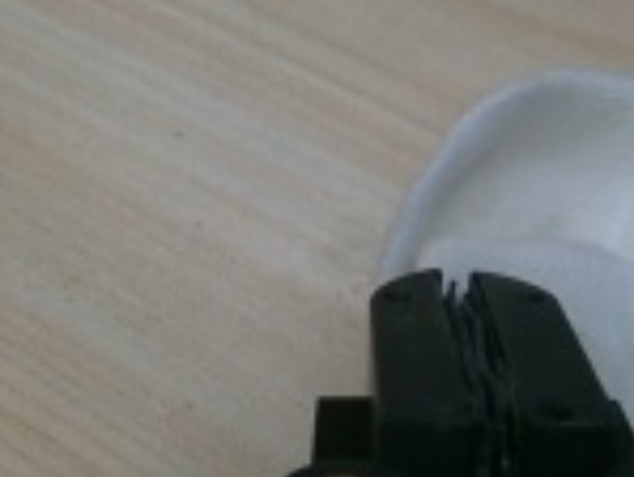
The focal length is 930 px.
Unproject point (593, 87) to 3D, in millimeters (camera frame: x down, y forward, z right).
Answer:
(-21, 125, 38)

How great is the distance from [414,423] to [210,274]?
0.237 ft

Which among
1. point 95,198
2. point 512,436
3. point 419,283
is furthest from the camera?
point 95,198

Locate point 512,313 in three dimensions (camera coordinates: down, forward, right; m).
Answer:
(0.007, 0.091, 0.020)

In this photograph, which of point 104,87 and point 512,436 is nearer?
point 512,436

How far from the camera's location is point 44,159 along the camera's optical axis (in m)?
0.155

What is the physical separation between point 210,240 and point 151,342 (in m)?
0.019

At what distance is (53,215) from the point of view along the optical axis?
15.0 cm

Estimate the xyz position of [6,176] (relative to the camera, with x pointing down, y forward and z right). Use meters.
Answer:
(-0.010, 0.154, -0.050)

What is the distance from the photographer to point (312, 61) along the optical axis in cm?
16.2

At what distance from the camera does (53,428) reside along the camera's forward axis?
13.1 centimetres

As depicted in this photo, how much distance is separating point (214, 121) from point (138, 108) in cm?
1.3

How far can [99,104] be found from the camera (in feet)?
0.525

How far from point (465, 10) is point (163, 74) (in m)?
0.055

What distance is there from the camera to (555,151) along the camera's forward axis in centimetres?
12.7

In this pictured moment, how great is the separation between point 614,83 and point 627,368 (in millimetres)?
41

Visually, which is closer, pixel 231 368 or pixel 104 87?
pixel 231 368

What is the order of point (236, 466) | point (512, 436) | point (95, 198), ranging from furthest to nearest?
point (95, 198), point (236, 466), point (512, 436)

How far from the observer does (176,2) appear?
0.171 metres

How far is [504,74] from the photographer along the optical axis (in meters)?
0.159

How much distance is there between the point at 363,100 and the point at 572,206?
0.149ft

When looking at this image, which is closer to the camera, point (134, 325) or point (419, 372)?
point (419, 372)

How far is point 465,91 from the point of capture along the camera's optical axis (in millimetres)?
157
